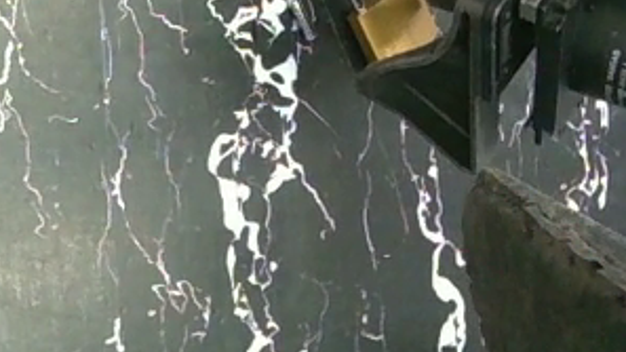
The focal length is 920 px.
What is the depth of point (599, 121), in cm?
61.6
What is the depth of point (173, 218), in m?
0.43
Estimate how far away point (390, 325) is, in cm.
50.6
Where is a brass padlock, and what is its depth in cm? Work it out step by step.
Position in the image: (393, 24)
Edges: (359, 38), (427, 4)
Span in the image = √((427 − 359)² + (38 − 4)²) = 76 px
Physical span ≈ 4.2 cm
Distance from the camera = focal length × physical span / span in the image = 920 × 4.2 / 76 = 50.8 cm
